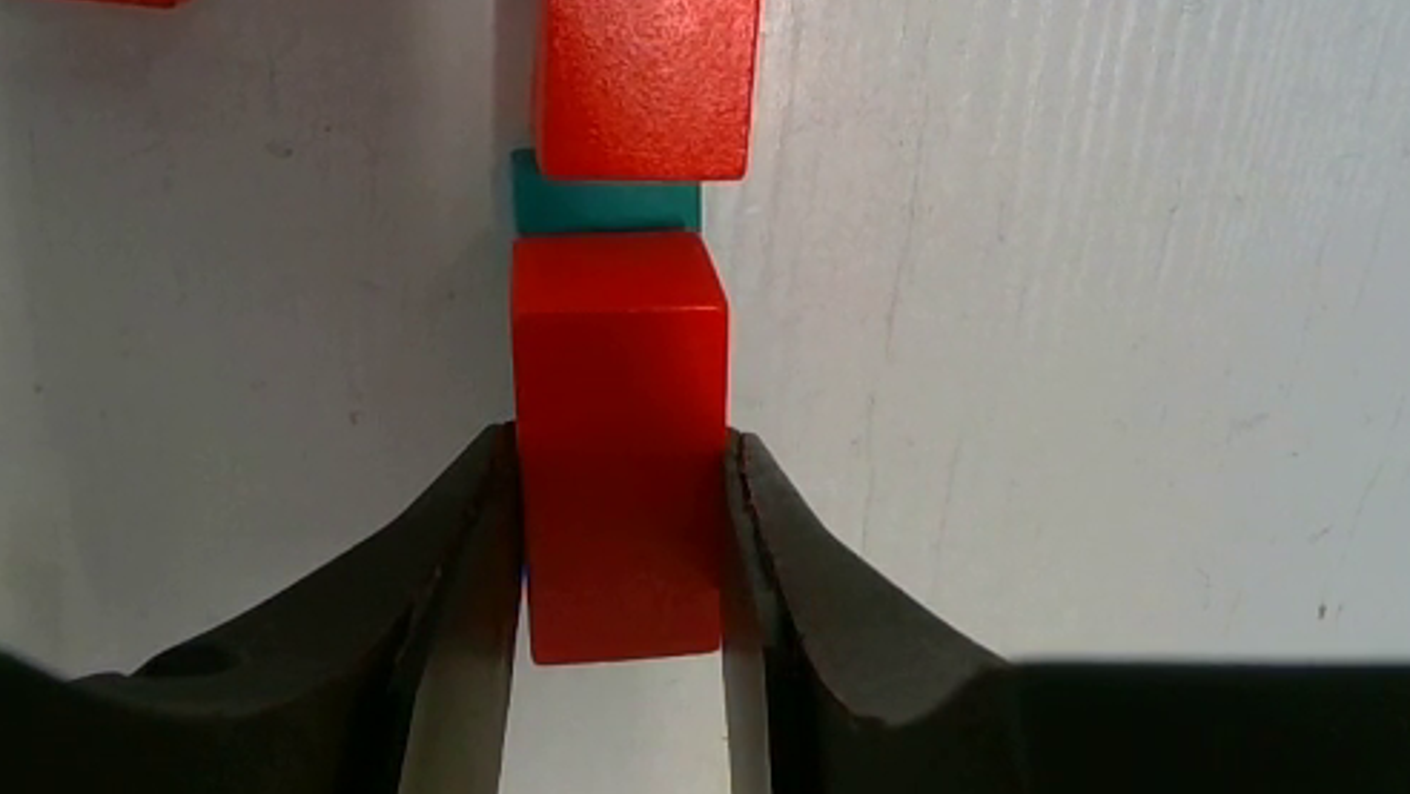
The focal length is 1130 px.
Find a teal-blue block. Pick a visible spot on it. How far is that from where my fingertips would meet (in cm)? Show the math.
Where the fingertips would meet: pixel (626, 454), depth ≈ 14.9 cm
Teal-blue block: pixel (548, 204), depth ≈ 15.0 cm
Forward = object depth - fingertip depth = 15.0 - 14.9 = 0.1 cm
Right of the fingertips ≈ -1.0 cm
Down from the fingertips ≈ -3.3 cm
Total distance = √(forward² + right² + down²) = √(0.1² + (-1.0)² + (-3.3)²) = 3.4 cm
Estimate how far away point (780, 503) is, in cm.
11.6
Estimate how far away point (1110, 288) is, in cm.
18.4
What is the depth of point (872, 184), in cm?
16.9
